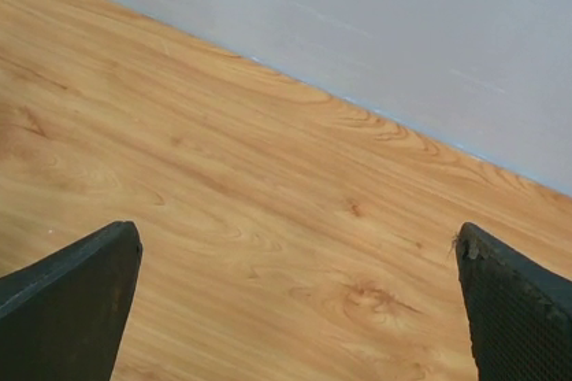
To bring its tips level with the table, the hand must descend 27.8 cm.
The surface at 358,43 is 7.3 cm above the table.
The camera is 41.9 cm above the table.
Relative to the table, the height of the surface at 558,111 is 8.7 cm.
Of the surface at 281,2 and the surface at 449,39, the surface at 449,39 is higher.
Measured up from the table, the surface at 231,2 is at 5.9 cm.
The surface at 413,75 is 6.4 cm above the table.
